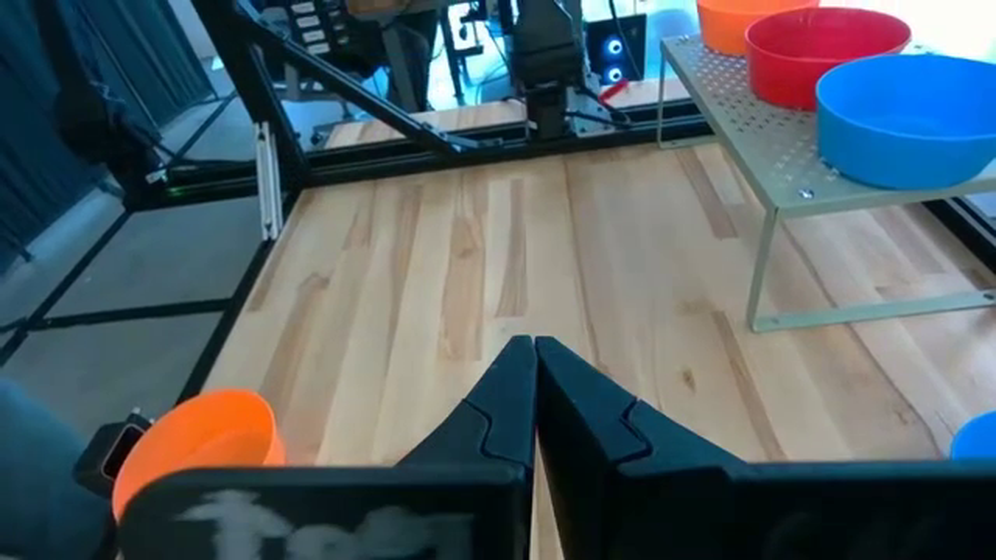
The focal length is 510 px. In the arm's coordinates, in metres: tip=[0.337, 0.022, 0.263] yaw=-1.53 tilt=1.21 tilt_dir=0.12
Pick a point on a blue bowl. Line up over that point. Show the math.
Blue bowl: pixel (904, 103)
Spot straight below the gripper: below the image
Gap right in the image ~ 0.268 m
Gap up in the image ~ 0.290 m
Image right, in the arm's axes = (cos(yaw), sin(yaw)) = (cos(-1.53), sin(-1.53)) = (0.041, -0.999)
Image up, in the arm's axes = (-sin(yaw), cos(yaw)) = (0.999, 0.041)
Move = gap right * image right + gap up * image up = 0.268 * (0.041, -0.999) + 0.290 * (0.999, 0.041) = (0.301, -0.256) m
New position = tip + move = (0.337, 0.022) + (0.301, -0.256) = (0.638, -0.234) m
Distance to move = sqrt(0.301**2 + (-0.256)**2) = 0.395 m
Lined up before the move (within 0.02 m)? 0.395 >= 0.02, so no
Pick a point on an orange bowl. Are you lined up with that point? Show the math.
Orange bowl: pixel (215, 433)
Spot straight below the gripper: below the image
Gap right in the image ~ -0.309 m
Gap up in the image ~ 0.162 m
Image right, in the arm's axes = (cos(yaw), sin(yaw)) = (cos(-1.53), sin(-1.53)) = (0.041, -0.999)
Image up, in the arm's axes = (-sin(yaw), cos(yaw)) = (0.999, 0.041)
Move = gap right * image right + gap up * image up = -0.309 * (0.041, -0.999) + 0.162 * (0.999, 0.041) = (0.149, 0.315) m
New position = tip + move = (0.337, 0.022) + (0.149, 0.315) = (0.486, 0.337) m
Distance to move = sqrt(0.149**2 + 0.315**2) = 0.348 m
Lined up (within 0.02 m)? 0.348 >= 0.02, so no
